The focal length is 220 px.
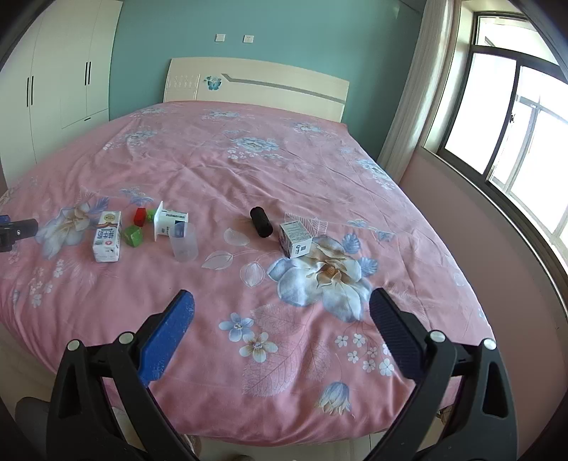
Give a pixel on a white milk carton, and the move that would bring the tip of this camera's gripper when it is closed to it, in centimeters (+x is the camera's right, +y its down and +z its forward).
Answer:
[107, 241], offset (-31.4, -2.0, 16.9)

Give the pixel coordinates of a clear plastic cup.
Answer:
(183, 242)

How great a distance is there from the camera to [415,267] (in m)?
0.46

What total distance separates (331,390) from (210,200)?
1.551 ft

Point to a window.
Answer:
(514, 117)

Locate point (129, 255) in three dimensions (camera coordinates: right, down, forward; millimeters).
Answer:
(-283, 43, 332)

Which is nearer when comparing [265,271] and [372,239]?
[265,271]

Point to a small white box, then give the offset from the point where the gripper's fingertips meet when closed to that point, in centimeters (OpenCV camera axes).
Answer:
(295,240), offset (2.4, -2.2, 26.9)

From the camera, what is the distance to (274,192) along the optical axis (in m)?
0.60

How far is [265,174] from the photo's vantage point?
0.67 meters

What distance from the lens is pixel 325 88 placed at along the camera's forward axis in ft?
5.64

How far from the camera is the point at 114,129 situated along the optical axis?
883mm

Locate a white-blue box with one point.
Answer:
(169, 222)

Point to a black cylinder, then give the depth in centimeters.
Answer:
[261,221], 45.1 centimeters

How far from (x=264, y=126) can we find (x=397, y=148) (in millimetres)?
1265

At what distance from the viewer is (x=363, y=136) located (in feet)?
6.71

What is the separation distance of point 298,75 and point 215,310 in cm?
209.3

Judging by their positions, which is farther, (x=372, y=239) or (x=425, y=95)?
(x=425, y=95)

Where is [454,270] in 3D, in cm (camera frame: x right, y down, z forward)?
(50.1, 11.0, 47.9)

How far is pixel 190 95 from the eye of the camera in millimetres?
1690

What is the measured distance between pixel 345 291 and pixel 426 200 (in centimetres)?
151.8

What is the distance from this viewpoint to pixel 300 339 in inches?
11.45

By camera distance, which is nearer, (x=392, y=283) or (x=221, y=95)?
(x=392, y=283)
